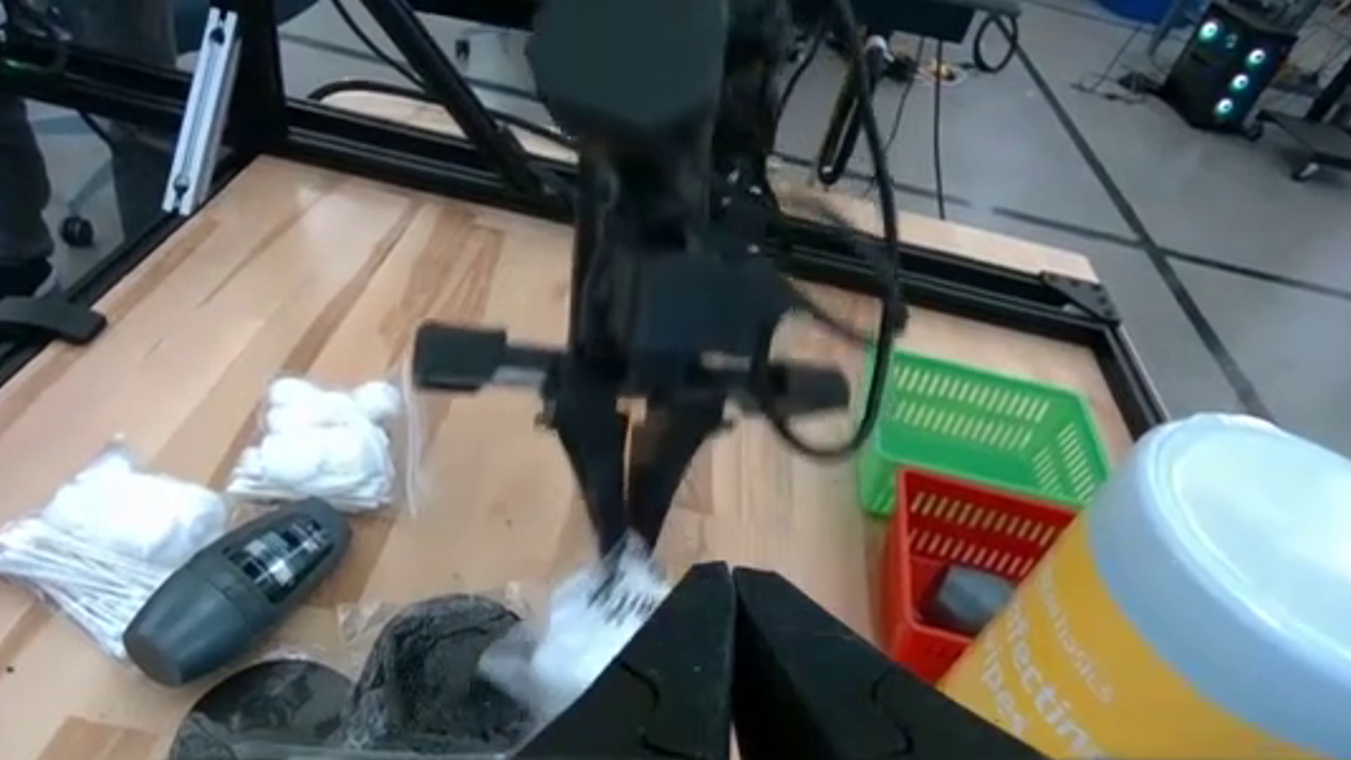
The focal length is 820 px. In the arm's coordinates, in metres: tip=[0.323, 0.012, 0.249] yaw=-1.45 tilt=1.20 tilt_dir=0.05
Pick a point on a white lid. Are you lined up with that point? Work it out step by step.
White lid: at (1299, 622)
Where the gripper would land, going straight down: below the picture
Offset right in the picture ≈ 0.163 m
Offset up in the picture ≈ 0.055 m
Picture right, in the arm's axes = (cos(yaw), sin(yaw)) = (cos(-1.45), sin(-1.45)) = (0.121, -0.993)
Picture up, in the arm's axes = (-sin(yaw), cos(yaw)) = (0.993, 0.121)
Move = offset right × picture right + offset up × picture up = 0.163 × (0.121, -0.993) + 0.055 × (0.993, 0.121) = (0.074, -0.155) m
Goal = tip + move = (0.323, 0.012) + (0.074, -0.155) = (0.397, -0.143) m
Distance to move = √(0.074² + (-0.155)²) = 0.172 m
Lined up (within 0.02 m)? 0.172 ≥ 0.02, so no
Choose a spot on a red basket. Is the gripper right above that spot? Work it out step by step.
Red basket: at (963, 523)
Where the gripper would land, going straight down: below the picture
Offset right in the picture ≈ 0.213 m
Offset up in the picture ≈ 0.254 m
Picture right, in the arm's axes = (cos(yaw), sin(yaw)) = (cos(-1.45), sin(-1.45)) = (0.121, -0.993)
Picture up, in the arm's axes = (-sin(yaw), cos(yaw)) = (0.993, 0.121)
Move = offset right × picture right + offset up × picture up = 0.213 × (0.121, -0.993) + 0.254 × (0.993, 0.121) = (0.278, -0.181) m
Goal = tip + move = (0.323, 0.012) + (0.278, -0.181) = (0.601, -0.169) m
Distance to move = √(0.278² + (-0.181)²) = 0.332 m
Lined up (within 0.02 m)? 0.332 ≥ 0.02, so no
